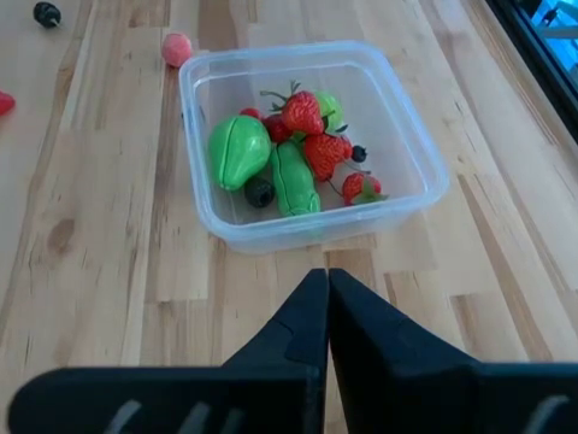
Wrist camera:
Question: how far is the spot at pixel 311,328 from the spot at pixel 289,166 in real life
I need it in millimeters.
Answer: Approximately 250 millimeters.

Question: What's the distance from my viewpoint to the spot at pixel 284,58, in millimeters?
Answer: Approximately 329 millimeters.

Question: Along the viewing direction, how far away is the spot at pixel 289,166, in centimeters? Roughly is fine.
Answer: Approximately 31 centimeters.

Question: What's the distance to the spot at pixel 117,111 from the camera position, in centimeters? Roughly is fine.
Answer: Approximately 37 centimeters.

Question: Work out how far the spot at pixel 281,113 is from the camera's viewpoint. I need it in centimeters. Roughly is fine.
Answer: Approximately 33 centimeters.

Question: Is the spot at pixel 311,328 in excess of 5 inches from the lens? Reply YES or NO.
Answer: NO.

